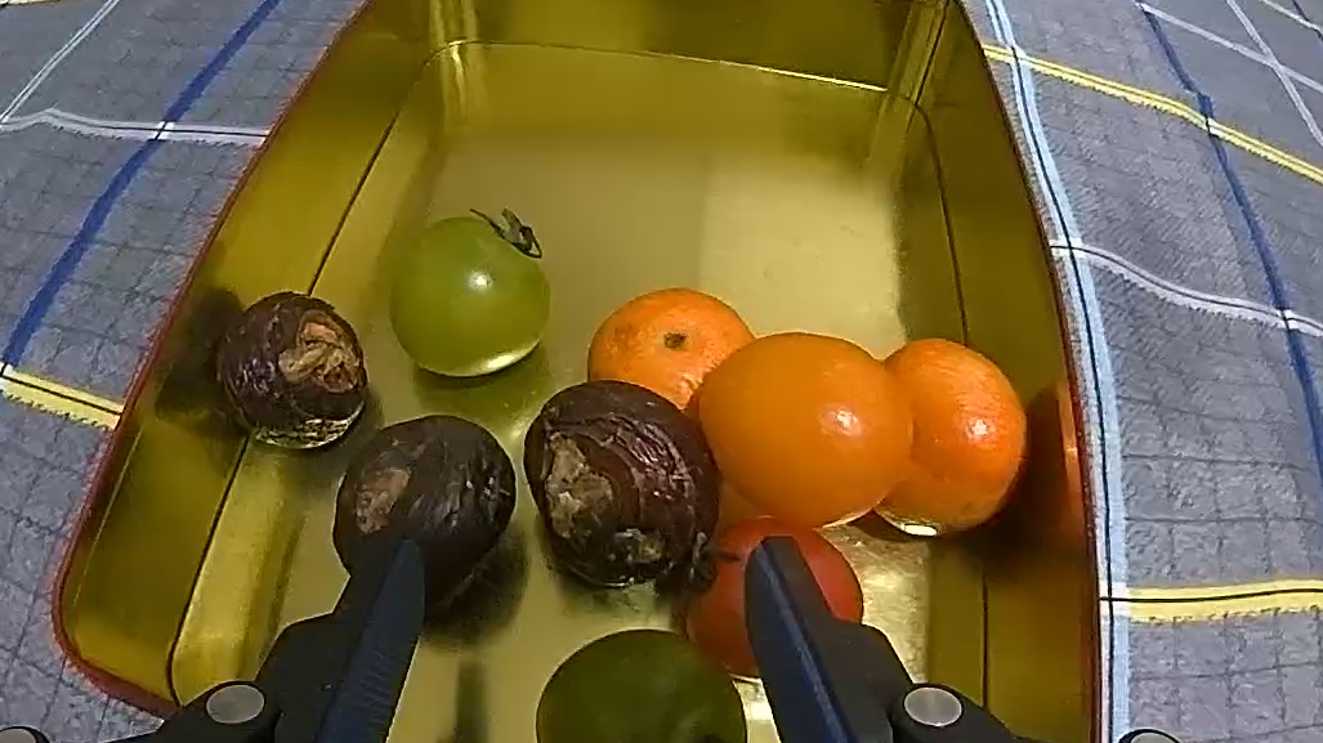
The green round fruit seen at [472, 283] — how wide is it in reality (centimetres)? 3.6 centimetres
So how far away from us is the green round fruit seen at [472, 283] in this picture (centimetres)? 17.0 centimetres
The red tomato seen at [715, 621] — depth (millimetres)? 134 millimetres
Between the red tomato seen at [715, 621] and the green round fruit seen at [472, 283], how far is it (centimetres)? 8.6 centimetres
